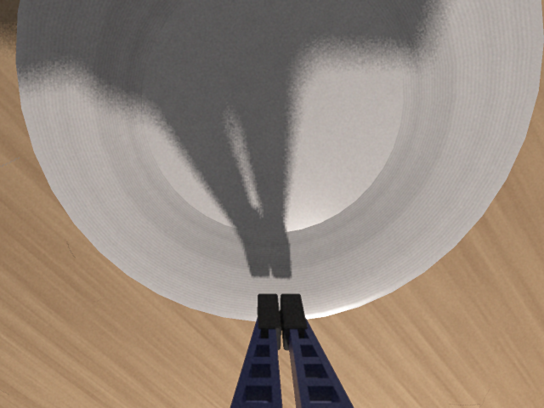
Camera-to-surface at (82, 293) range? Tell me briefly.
16.1 centimetres from the camera.
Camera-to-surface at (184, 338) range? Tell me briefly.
17.3 centimetres from the camera.
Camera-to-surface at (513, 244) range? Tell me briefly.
15.6 centimetres from the camera.
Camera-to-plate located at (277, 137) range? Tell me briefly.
13.0 centimetres from the camera.
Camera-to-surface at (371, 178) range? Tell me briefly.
13.7 centimetres from the camera.
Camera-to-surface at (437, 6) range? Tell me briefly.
10.9 centimetres from the camera.
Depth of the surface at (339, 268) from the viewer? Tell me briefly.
Its depth is about 14.4 centimetres.
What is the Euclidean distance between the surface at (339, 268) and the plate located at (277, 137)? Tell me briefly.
roughly 6.2 centimetres
